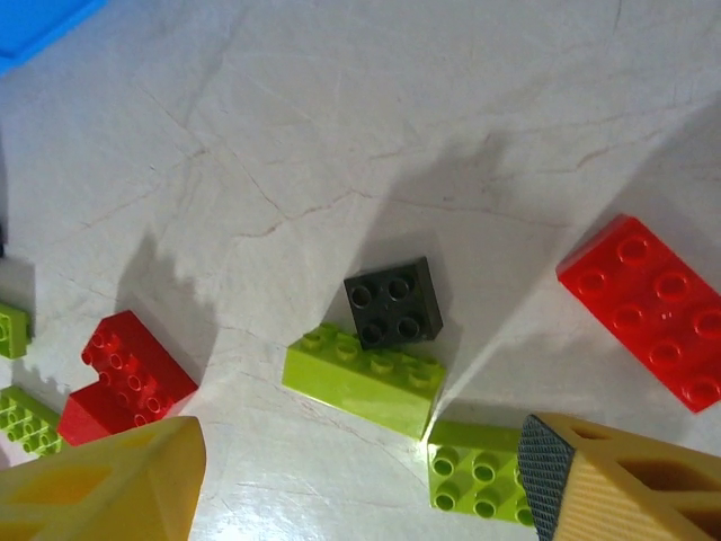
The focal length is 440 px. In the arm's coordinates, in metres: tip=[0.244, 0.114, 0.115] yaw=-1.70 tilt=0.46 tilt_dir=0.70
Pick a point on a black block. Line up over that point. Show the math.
Black block: pixel (394, 304)
Spot straight below the gripper: (442, 323)
Error right in the image: about -0.017 m
Error up in the image: about 0.009 m
Image right, in the arm's axes = (cos(yaw), sin(yaw)) = (cos(-1.70), sin(-1.70)) = (-0.129, -0.992)
Image up, in the arm's axes = (-sin(yaw), cos(yaw)) = (0.992, -0.129)
Move = error right * image right + error up * image up = -0.017 * (-0.129, -0.992) + 0.009 * (0.992, -0.129) = (0.011, 0.016) m
Goal = tip + move = (0.244, 0.114) + (0.011, 0.016) = (0.255, 0.130) m
Length of the move = sqrt(0.011^2 + 0.016^2) = 0.019 m
Lined up before the move (within 0.02 m)? 0.019 < 0.02, so yes
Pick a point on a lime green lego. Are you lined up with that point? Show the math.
Lime green lego: pixel (389, 388)
Spot straight below the gripper: (442, 323)
Error right in the image: about -0.017 m
Error up in the image: about -0.022 m
Image right, in the arm's axes = (cos(yaw), sin(yaw)) = (cos(-1.70), sin(-1.70)) = (-0.129, -0.992)
Image up, in the arm's axes = (-sin(yaw), cos(yaw)) = (0.992, -0.129)
Move = error right * image right + error up * image up = -0.017 * (-0.129, -0.992) + (-0.022) * (0.992, -0.129) = (-0.020, 0.020) m
Goal = tip + move = (0.244, 0.114) + (-0.020, 0.020) = (0.224, 0.134) m
Length of the move = sqrt((-0.020)^2 + 0.020^2) = 0.028 m
Lined up (within 0.02 m)? 0.028 >= 0.02, so no
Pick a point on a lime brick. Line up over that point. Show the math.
Lime brick: pixel (28, 423)
Spot straight below the gripper: (442, 323)
Error right in the image: about -0.282 m
Error up in the image: about -0.095 m
Image right, in the arm's axes = (cos(yaw), sin(yaw)) = (cos(-1.70), sin(-1.70)) = (-0.129, -0.992)
Image up, in the arm's axes = (-sin(yaw), cos(yaw)) = (0.992, -0.129)
Move = error right * image right + error up * image up = -0.282 * (-0.129, -0.992) + (-0.095) * (0.992, -0.129) = (-0.058, 0.292) m
Goal = tip + move = (0.244, 0.114) + (-0.058, 0.292) = (0.186, 0.406) m
Length of the move = sqrt((-0.058)^2 + 0.292^2) = 0.298 m
Lined up before the move (within 0.02 m)? 0.298 >= 0.02, so no
